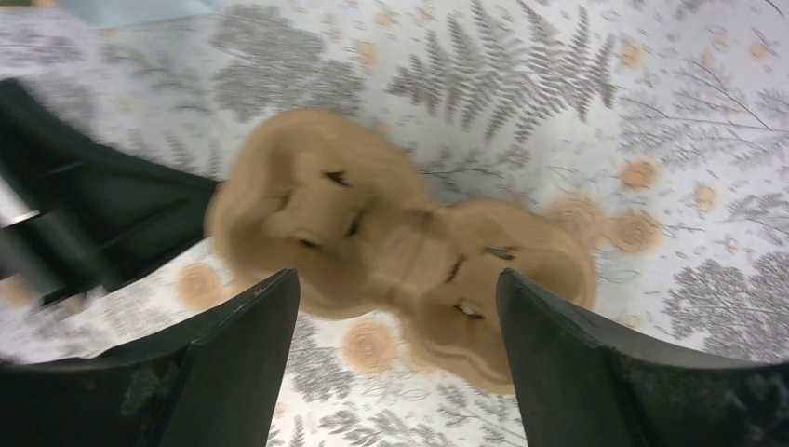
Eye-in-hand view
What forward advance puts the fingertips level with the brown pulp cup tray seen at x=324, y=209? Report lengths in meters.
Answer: About 0.088 meters along the axis.
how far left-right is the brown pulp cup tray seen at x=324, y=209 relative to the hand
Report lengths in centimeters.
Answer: Close to 4.6 centimeters to the left.
